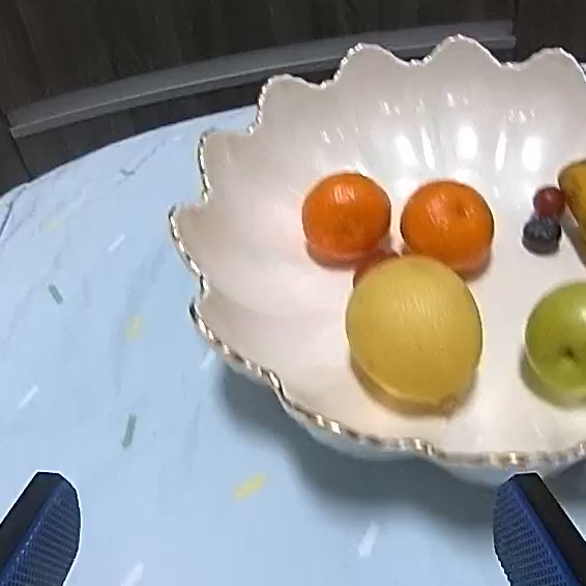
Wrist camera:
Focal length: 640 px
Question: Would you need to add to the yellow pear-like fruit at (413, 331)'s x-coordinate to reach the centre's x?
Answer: no

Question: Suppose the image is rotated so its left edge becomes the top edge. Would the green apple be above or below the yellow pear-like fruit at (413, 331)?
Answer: below

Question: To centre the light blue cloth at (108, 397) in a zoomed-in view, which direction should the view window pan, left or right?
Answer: left

